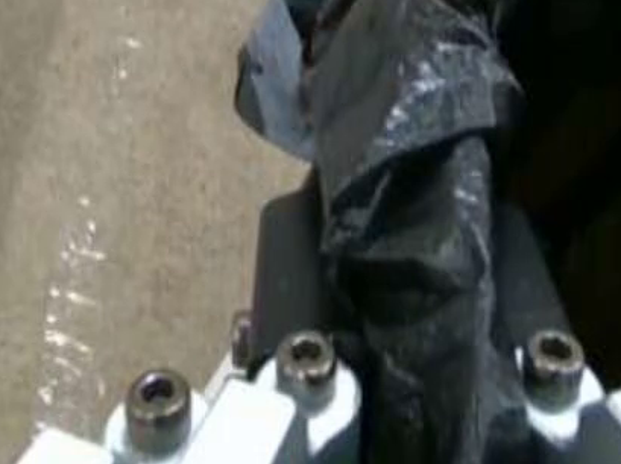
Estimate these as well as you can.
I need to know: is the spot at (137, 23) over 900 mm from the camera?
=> nope
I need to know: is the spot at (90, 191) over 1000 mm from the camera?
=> nope
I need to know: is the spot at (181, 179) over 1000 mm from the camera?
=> nope
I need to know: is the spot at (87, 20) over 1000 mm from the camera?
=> nope
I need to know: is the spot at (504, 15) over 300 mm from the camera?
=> nope
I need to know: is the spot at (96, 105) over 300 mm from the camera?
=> yep
